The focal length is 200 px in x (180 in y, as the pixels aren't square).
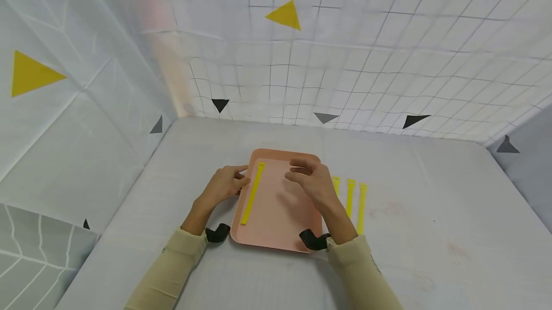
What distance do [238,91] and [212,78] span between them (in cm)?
7.6

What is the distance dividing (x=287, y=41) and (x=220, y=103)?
0.889 feet

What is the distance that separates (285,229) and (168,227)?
0.810 feet

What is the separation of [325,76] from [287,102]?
13.1 cm

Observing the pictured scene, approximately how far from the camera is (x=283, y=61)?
0.484 metres

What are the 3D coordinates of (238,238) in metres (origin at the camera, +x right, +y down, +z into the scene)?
(-0.068, 0.193, 0.436)

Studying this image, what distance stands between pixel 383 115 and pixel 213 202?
548 mm

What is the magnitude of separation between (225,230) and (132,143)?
303mm

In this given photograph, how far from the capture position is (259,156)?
569 millimetres

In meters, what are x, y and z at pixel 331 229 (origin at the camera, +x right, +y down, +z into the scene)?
(0.105, 0.137, 0.349)

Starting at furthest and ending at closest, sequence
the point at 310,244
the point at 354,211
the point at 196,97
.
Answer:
the point at 196,97, the point at 354,211, the point at 310,244

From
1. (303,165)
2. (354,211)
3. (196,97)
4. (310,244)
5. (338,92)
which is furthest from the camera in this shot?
(196,97)

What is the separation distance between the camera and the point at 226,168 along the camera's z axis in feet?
1.460

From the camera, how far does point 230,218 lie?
0.463m

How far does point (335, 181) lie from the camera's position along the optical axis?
0.548 m

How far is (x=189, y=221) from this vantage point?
1.214ft

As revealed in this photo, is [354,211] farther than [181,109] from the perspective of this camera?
No

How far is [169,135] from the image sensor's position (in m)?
0.636

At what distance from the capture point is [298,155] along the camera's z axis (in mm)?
578

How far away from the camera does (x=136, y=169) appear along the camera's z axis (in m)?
0.513

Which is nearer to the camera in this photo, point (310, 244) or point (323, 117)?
point (310, 244)

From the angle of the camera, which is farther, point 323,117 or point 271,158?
point 323,117

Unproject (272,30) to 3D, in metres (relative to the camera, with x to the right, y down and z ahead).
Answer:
(0.005, -0.284, 0.419)
